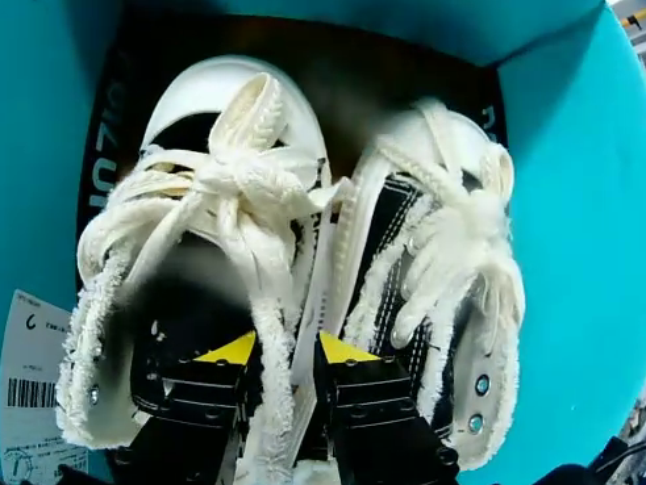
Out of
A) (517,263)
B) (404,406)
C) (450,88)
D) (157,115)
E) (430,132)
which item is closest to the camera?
(404,406)

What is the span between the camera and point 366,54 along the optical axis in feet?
0.505

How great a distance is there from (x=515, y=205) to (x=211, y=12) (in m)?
0.236

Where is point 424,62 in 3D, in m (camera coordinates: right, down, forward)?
(0.077, -0.128, 0.161)

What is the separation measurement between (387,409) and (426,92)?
18.5 centimetres

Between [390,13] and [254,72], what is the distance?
109 mm

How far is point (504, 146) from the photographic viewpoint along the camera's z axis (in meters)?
0.156

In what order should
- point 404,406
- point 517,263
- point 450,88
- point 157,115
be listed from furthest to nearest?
1. point 450,88
2. point 517,263
3. point 157,115
4. point 404,406

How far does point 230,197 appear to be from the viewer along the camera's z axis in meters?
0.076

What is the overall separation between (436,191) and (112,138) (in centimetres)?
16.9

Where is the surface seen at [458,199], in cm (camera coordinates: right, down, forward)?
(5.5, -1.7, 10.2)

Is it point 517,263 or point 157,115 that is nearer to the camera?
point 157,115

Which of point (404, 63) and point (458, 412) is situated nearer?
point (458, 412)

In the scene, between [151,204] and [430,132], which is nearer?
[151,204]

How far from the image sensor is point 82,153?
3.69 inches

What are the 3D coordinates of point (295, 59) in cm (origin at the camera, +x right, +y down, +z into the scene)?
(-1.4, -11.5, 14.7)

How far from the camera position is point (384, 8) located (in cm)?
12.4

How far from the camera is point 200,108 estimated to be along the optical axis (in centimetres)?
8.8

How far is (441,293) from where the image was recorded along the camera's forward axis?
87 mm

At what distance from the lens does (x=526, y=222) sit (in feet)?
0.457

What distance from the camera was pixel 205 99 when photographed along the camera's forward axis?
3.52 inches

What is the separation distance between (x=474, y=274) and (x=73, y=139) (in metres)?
0.182

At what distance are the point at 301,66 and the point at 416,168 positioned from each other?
0.100m
